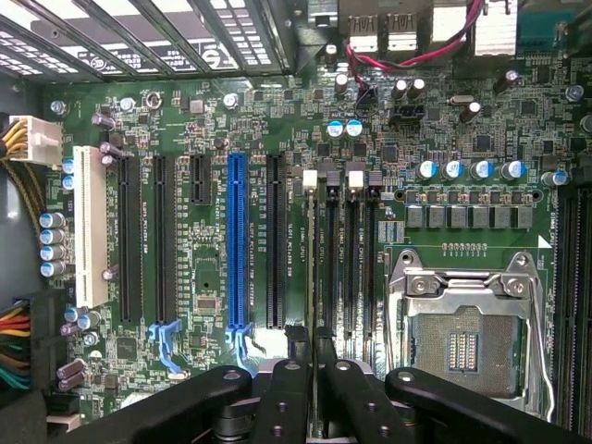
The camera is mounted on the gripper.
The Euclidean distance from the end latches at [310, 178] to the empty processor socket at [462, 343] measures 0.115 m.
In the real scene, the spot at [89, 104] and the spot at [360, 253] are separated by 0.173 m, point to point.
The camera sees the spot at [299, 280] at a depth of 0.195 m.
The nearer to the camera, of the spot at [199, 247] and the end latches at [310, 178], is the end latches at [310, 178].
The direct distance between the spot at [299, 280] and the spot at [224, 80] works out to 0.115 m.
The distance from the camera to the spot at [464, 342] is 0.185 m.
